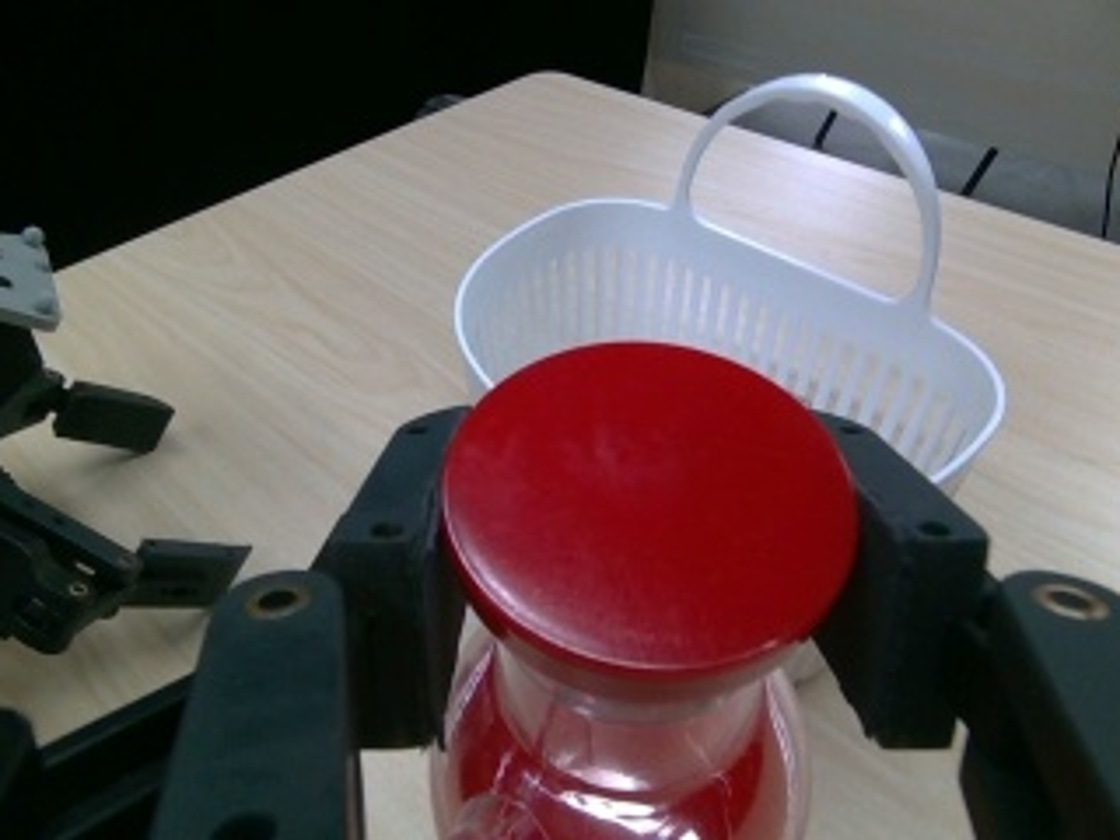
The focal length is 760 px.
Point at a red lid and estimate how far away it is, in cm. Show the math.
Position in the image: (649, 502)
Opposite edges: (446, 514), (855, 514)
Span in the image = 855 - 446 = 409 px
Physical span ≈ 3.8 cm
Distance = focal length * physical span / span in the image = 760 * 3.8 / 409 = 7.1 cm
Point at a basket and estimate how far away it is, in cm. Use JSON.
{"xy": [617, 271], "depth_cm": 29.3}
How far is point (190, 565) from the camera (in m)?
0.248
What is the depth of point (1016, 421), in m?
0.335
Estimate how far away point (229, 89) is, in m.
1.018
